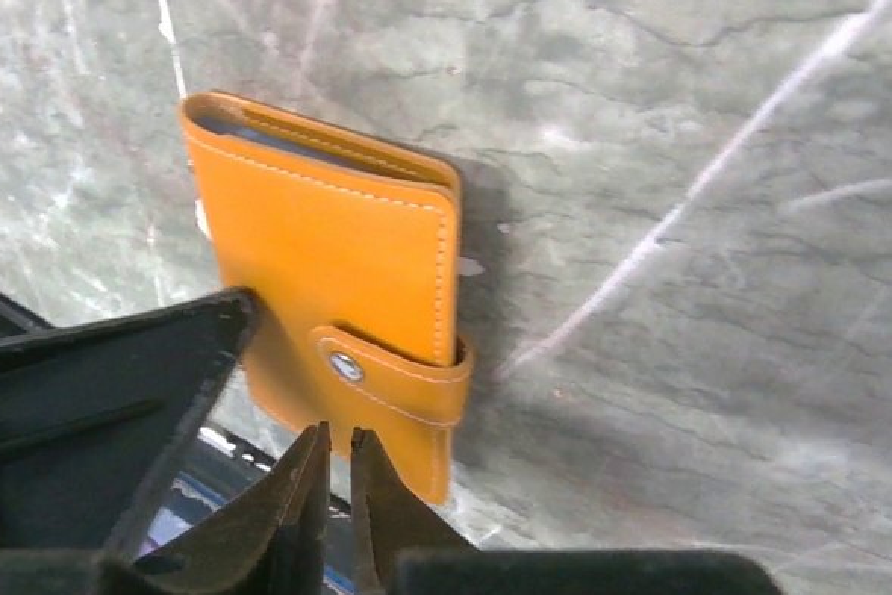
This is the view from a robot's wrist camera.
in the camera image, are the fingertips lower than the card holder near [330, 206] yes
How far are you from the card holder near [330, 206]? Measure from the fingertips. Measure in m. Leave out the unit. 0.051
